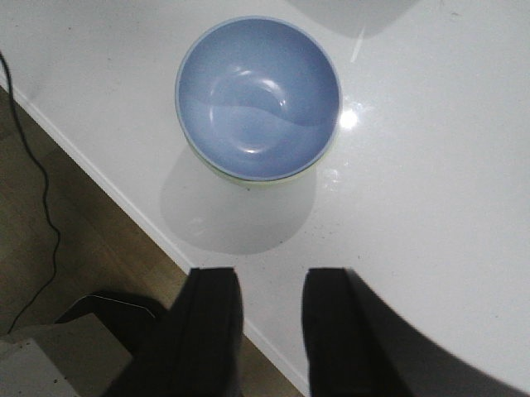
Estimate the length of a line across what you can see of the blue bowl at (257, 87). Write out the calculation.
Actual size ≈ 13.4 cm
Edges: (175, 99), (339, 99)
Apparent size = 339 − 175 = 164 px
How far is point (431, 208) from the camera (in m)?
0.377
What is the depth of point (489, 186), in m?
0.385
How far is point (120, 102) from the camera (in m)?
0.414
